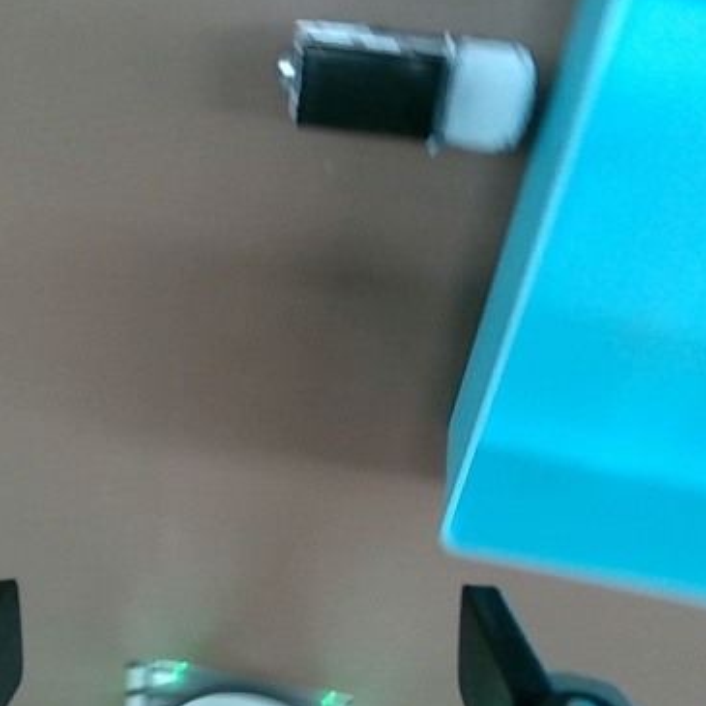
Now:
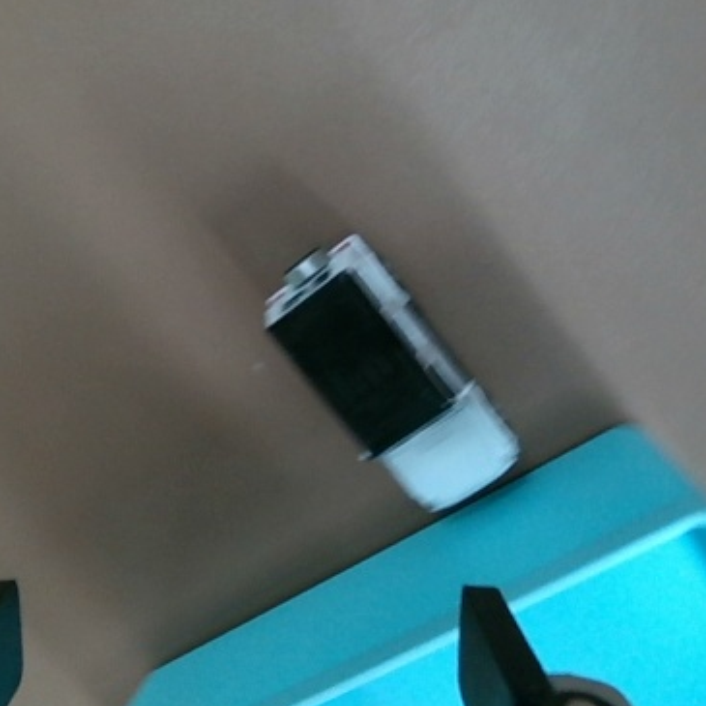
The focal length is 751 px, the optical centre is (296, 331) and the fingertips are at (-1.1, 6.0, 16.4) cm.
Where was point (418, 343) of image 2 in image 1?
[392, 44]
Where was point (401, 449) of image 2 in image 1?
[450, 123]
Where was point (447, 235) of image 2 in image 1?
out of view
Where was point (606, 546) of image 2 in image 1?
[588, 57]
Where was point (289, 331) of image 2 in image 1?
[309, 114]
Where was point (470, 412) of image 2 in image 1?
[469, 57]
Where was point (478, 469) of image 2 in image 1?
[512, 87]
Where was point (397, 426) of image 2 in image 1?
[425, 108]
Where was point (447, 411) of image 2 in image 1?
[453, 70]
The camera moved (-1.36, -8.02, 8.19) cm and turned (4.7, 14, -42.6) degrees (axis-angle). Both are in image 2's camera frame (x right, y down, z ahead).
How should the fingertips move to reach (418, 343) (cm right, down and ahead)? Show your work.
Match in image 1: (392, 44)
Lens distortion: small
Without the rotation = (392, 44) rotated by (-4.7, -14, 42.6) degrees = (363, 184)
Disparity in y = 184 − 343 = -159 px
Pixels from centre = 184 − 331 = -147 px
Depth = (focal length × move down − pixels from centre × move ahead) ÷ disparity = (751 × (-8.02) − (-147) × 8.19) ÷ (-159) = (-6023.02 − (-1203.93)) ÷ (-159) = -4819.09 ÷ (-159) = 30.3 cm
Right of the camera = (x − centre x) × depth ÷ focal length = (418 − 296) × 30.3 ÷ 751 = 4.9 cm
Down from the camera = (y − centre y) × depth ÷ focal length = (343 − 331) × 30.3 ÷ 751 = 0.5 cm
From the fingertips = (right, down, depth) − fingertips = (4.9, 0.5, 30.3) − (-1.1, 6.0, 16.4) = (6.0, -5.5, 13.9) cm
Between the fingers? no
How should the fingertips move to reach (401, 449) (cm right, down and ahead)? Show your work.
Match in image 1: (450, 123)
Lens distortion: small
Without the rotation = (450, 123) rotated by (-4.7, -14, 42.6) degrees = (353, 276)
Disparity in y = 276 − 449 = -173 px
Pixels from centre = 276 − 331 = -55 px
Depth = (focal length × move down − pixels from centre × move ahead) ÷ disparity = (751 × (-8.02) − (-55) × 8.19) ÷ (-173) = (-6023.02 − (-450.45)) ÷ (-173) = -5572.57 ÷ (-173) = 32.2 cm
Right of the camera = (x − centre x) × depth ÷ focal length = (401 − 296) × 32.2 ÷ 751 = 4.5 cm
Down from the camera = (y − centre y) × depth ÷ focal length = (449 − 331) × 32.2 ÷ 751 = 5.1 cm
From the fingertips = (right, down, depth) − fingertips = (4.5, 5.1, 32.2) − (-1.1, 6.0, 16.4) = (5.6, -0.9, 15.8) cm
Between the fingers? no
